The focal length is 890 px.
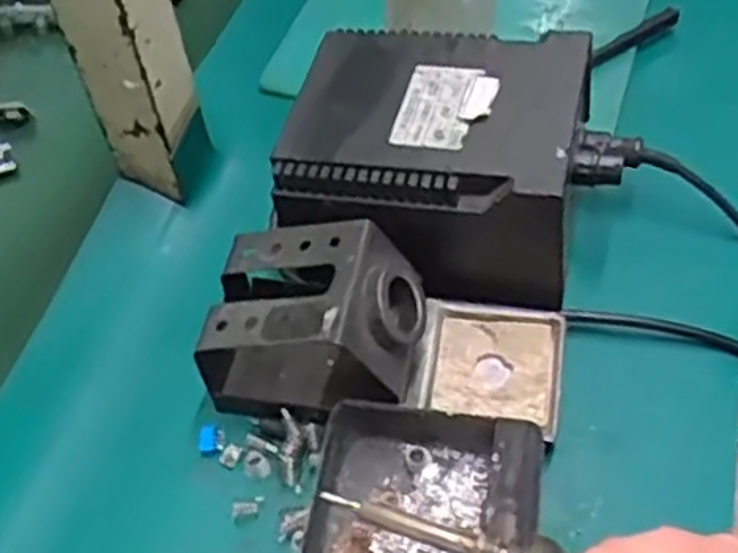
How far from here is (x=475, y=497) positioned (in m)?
0.389

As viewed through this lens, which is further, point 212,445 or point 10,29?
point 10,29

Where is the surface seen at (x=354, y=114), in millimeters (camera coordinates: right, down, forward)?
(-7, -77, 421)

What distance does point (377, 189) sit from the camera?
405mm

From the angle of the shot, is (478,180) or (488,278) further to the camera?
(488,278)

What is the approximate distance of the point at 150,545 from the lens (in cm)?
39.6

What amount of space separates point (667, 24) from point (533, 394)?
0.899 ft

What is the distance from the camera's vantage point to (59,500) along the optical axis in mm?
427

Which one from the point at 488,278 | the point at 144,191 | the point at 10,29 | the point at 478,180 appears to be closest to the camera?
the point at 478,180

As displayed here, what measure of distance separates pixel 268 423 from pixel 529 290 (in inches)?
5.53

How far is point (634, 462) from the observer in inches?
15.68

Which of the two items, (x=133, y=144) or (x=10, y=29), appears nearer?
(x=133, y=144)

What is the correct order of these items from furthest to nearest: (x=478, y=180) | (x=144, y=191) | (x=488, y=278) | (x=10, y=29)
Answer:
(x=10, y=29) > (x=144, y=191) > (x=488, y=278) > (x=478, y=180)

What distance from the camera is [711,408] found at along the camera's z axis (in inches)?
16.27

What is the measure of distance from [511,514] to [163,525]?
158mm

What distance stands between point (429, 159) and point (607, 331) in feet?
0.406

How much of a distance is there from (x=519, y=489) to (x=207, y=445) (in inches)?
5.87

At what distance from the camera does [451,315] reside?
0.439 m

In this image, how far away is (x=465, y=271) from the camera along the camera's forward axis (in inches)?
17.04

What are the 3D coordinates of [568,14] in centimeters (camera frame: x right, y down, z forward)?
(13.6, -17.8, 60.2)

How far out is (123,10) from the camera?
407mm

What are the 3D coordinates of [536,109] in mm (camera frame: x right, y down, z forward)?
(77, -77, 407)

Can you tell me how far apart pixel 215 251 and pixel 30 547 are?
6.70 inches
